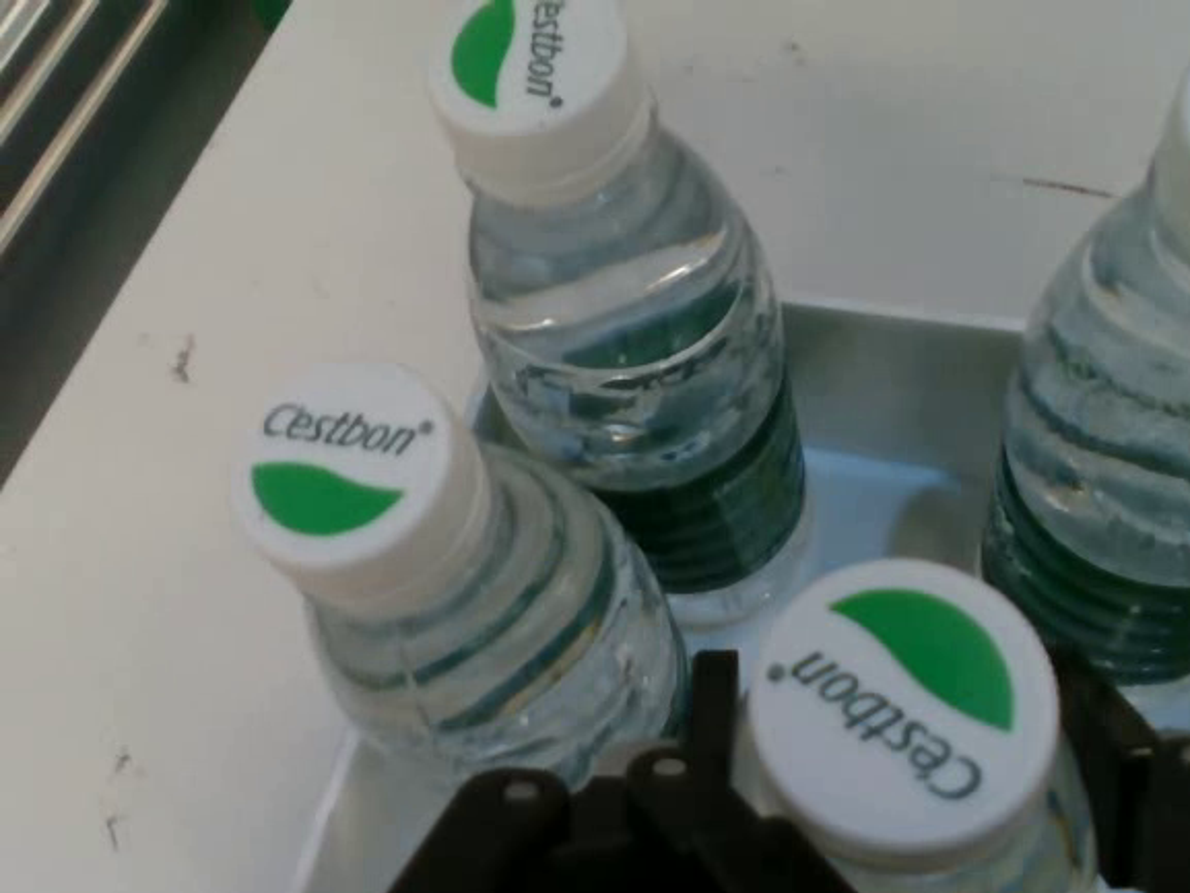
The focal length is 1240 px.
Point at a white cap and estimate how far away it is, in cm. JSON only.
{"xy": [539, 87], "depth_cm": 18.0}
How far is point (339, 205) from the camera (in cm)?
44.0
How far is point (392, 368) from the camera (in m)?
0.167
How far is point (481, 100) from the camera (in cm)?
18.2
